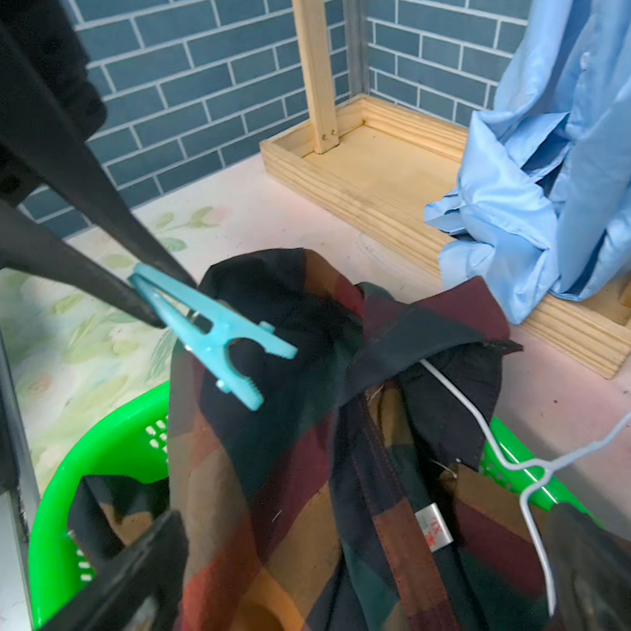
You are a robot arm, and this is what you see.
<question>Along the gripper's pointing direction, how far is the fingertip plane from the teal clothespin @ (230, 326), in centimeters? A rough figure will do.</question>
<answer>4 centimeters</answer>
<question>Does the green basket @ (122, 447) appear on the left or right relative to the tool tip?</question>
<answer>left</answer>
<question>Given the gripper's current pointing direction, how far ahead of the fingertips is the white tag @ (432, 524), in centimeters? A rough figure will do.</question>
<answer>8 centimeters</answer>
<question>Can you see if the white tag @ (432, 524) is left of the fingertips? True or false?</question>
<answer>false</answer>
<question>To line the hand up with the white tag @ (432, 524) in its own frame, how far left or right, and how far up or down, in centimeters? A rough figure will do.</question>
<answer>4 centimeters right; 11 centimeters down</answer>
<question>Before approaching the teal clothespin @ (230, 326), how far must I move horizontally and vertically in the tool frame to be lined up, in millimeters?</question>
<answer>39 millimeters left; 32 millimeters up</answer>
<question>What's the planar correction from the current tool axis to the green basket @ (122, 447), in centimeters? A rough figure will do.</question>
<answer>16 centimeters left; 11 centimeters down</answer>
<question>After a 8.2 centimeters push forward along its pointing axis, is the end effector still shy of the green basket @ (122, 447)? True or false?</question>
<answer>true</answer>
